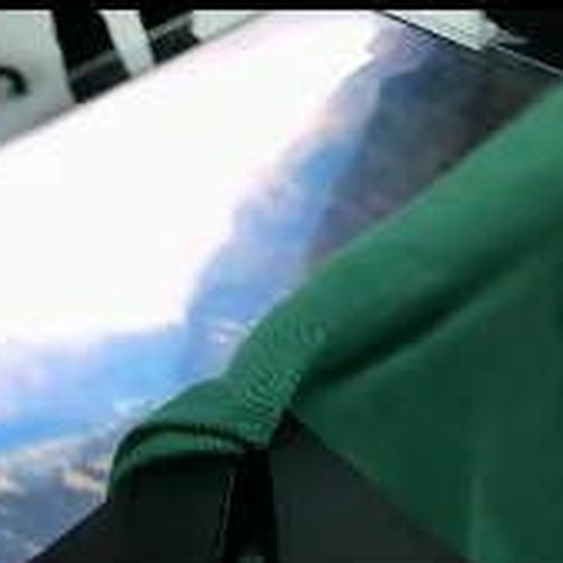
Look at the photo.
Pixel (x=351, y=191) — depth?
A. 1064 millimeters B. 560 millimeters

A

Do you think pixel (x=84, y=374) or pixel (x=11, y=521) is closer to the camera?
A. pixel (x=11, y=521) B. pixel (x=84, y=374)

A

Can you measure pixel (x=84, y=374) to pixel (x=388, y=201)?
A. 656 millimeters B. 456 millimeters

B

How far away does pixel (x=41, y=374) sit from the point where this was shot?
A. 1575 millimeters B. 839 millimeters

B

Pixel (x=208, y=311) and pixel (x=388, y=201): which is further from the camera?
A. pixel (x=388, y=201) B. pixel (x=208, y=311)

A

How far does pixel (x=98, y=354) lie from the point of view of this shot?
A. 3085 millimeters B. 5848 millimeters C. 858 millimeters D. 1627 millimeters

C

